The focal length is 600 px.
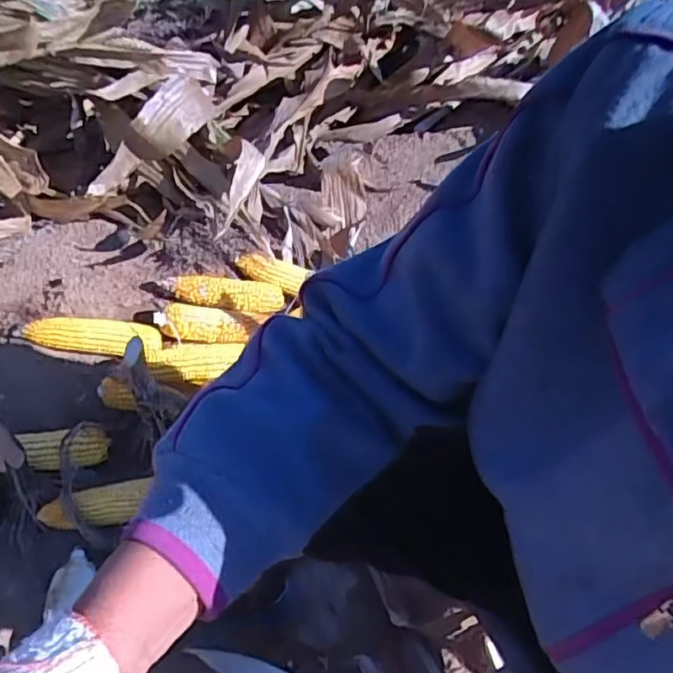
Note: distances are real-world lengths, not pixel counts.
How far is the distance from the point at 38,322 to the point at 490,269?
2.460ft

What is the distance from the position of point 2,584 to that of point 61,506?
0.361ft

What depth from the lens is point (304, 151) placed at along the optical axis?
1216mm

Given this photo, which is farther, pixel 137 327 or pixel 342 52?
pixel 342 52

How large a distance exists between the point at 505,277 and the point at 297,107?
3.191ft

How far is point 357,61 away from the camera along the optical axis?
134.5 cm

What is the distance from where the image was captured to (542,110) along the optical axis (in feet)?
0.818

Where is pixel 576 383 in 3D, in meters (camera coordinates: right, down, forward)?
(0.101, 0.020, 0.253)

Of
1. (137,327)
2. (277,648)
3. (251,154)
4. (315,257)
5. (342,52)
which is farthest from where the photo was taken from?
(342,52)

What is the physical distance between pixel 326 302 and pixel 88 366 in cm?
64.3

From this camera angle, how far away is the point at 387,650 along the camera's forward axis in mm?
727

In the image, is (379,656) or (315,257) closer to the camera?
(379,656)

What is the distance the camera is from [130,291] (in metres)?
0.939

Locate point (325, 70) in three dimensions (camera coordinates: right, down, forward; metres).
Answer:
(-0.024, -0.560, 1.268)

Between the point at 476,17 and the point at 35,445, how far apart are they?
1318 mm

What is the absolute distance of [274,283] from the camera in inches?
38.59

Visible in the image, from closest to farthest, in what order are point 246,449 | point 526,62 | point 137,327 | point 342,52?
1. point 246,449
2. point 137,327
3. point 342,52
4. point 526,62

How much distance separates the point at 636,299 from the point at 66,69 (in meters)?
1.178

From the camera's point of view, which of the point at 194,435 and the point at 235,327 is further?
the point at 235,327

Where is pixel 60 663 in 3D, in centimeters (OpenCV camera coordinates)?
(-10.6, 12.5, 23.1)

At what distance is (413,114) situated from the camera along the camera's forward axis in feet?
4.443

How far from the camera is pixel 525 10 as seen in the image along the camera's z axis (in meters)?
1.605

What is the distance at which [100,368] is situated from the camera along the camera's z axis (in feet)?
2.887
